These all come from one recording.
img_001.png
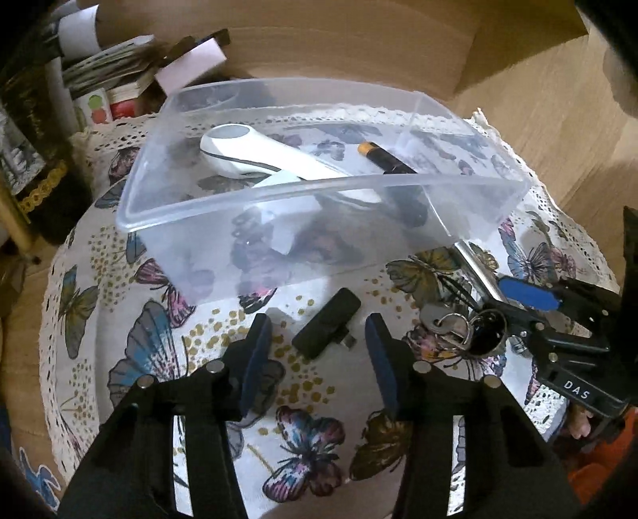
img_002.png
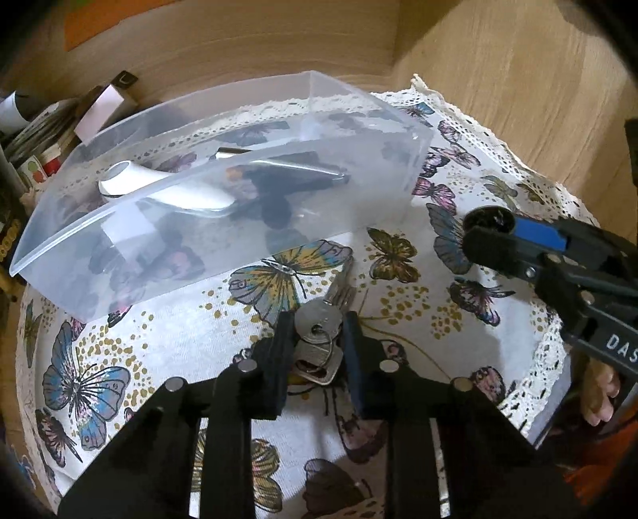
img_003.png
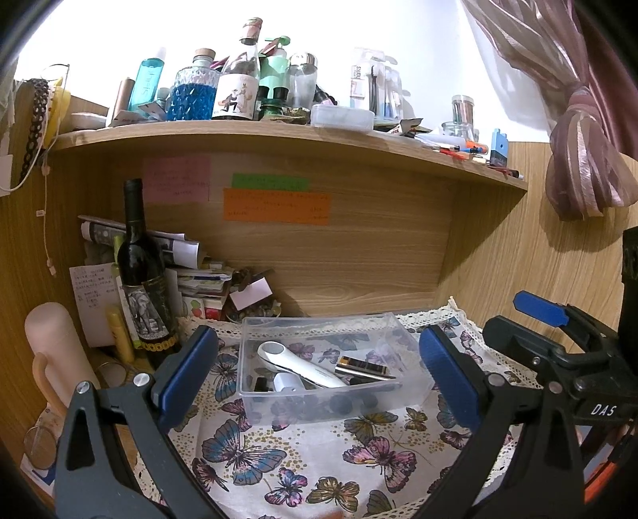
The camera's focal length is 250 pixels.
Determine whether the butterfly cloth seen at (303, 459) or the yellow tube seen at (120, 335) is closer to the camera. the butterfly cloth
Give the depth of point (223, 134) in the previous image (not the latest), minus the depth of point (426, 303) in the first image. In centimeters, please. 9.9cm
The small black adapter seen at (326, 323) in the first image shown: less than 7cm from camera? no
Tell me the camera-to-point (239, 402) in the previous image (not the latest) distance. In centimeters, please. approx. 6.2cm
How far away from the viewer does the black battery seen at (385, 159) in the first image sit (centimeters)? approx. 21.8cm
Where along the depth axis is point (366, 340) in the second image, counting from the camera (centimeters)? approx. 9.6cm
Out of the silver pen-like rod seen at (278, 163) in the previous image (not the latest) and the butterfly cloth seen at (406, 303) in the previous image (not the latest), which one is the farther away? the butterfly cloth
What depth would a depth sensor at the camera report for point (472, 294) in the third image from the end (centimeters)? approx. 15.7cm
